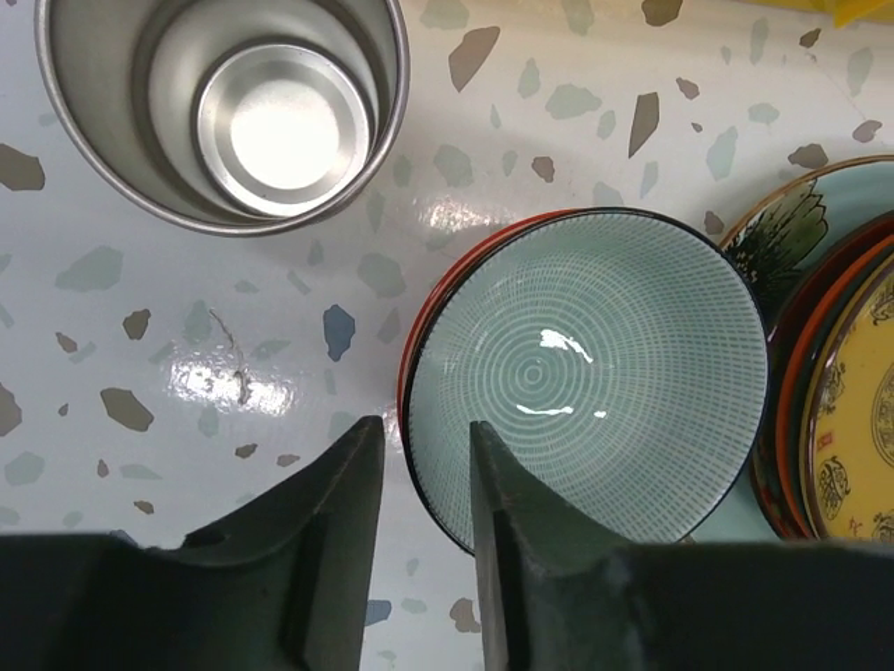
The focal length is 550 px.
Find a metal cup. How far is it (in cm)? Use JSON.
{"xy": [240, 118], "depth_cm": 19.5}
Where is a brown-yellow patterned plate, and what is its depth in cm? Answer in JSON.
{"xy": [848, 413], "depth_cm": 20.3}
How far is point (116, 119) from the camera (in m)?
0.136
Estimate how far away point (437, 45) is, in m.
0.201
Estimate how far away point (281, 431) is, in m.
0.216
